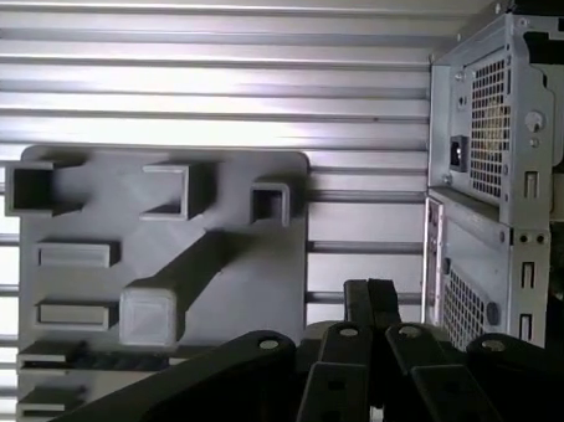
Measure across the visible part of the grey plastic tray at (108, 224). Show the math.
Actual size: about 21.6 cm
Opposite edges: (21, 283), (304, 283)
Apparent size = 304 - 21 = 283 px
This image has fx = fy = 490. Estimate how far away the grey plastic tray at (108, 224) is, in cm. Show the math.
Depth = focal length * actual size / apparent size = 490 * 21.6 / 283 = 37.4 cm
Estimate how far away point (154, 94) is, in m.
0.375
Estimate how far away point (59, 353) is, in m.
0.353
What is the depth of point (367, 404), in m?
0.087
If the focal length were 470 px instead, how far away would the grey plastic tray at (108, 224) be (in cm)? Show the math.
Depth = focal length * actual size / apparent size = 470 * 21.6 / 283 = 35.9 cm
